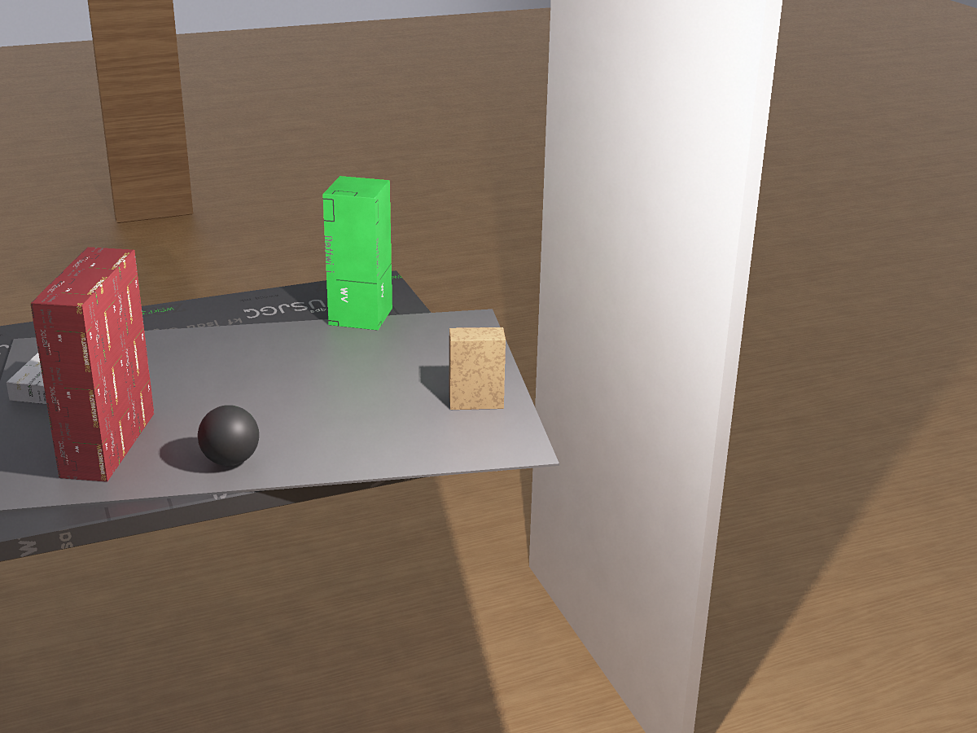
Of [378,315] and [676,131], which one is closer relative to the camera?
[676,131]

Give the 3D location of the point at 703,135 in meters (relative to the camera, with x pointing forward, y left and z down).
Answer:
(1.498, -0.251, -0.269)

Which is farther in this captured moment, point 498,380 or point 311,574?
point 311,574

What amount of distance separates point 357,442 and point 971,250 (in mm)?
2683

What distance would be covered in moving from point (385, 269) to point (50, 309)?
53.4 centimetres

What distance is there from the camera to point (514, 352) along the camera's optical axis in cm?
303.1

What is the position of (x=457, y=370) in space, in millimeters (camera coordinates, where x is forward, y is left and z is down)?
(1514, 36, 4)

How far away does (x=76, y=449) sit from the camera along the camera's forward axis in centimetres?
137.2

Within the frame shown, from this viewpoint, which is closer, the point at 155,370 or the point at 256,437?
the point at 256,437

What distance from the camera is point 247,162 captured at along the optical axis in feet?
13.804

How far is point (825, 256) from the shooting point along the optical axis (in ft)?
11.744

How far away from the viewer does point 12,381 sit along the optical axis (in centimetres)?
152.9

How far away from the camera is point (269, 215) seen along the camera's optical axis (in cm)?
378.9

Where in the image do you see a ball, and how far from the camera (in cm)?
(228, 435), 138.0 cm

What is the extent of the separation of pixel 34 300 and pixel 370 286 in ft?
1.650

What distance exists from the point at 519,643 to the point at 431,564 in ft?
0.855

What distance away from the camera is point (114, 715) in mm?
1941

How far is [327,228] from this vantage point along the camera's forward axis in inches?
65.80
